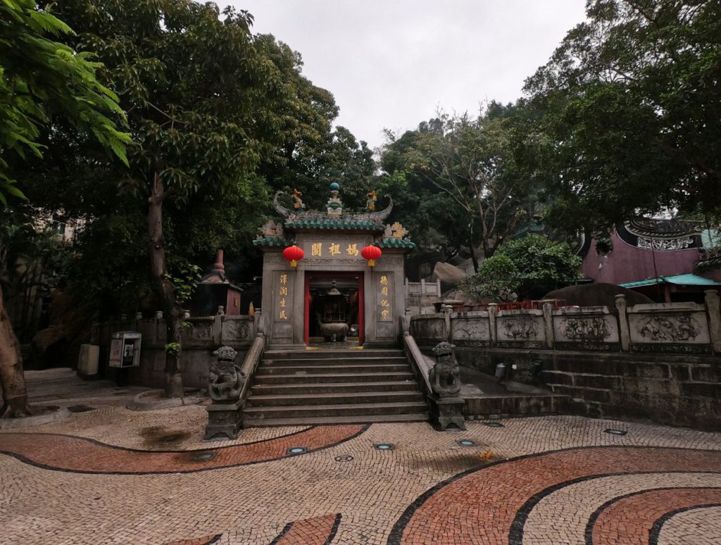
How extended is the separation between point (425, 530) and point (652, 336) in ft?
21.1

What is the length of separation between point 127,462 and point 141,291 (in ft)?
25.1

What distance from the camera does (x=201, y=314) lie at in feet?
53.3

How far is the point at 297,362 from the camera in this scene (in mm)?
9109

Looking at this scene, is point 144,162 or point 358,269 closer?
point 144,162

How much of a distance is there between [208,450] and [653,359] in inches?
335

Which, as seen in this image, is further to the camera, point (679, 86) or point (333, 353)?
point (333, 353)

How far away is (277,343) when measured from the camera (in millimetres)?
10391

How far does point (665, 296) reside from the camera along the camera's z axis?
611 inches

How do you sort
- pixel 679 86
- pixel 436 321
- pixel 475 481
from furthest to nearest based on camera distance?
pixel 436 321
pixel 679 86
pixel 475 481

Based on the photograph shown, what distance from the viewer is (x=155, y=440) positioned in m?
6.37

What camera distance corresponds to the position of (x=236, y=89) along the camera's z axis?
950cm

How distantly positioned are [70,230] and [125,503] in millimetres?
41482

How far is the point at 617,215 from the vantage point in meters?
8.01

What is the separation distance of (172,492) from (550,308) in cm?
825

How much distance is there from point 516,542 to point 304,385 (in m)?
5.62

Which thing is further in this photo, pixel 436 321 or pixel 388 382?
pixel 436 321

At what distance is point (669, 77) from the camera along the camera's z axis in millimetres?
5898

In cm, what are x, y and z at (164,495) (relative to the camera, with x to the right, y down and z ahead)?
(-236, 268, 417)

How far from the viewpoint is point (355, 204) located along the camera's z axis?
23156 millimetres

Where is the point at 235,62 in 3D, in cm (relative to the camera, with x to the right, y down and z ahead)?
(-329, -553, 913)

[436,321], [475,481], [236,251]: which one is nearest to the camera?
[475,481]

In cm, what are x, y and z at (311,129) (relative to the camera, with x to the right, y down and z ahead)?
(-306, -892, 2172)
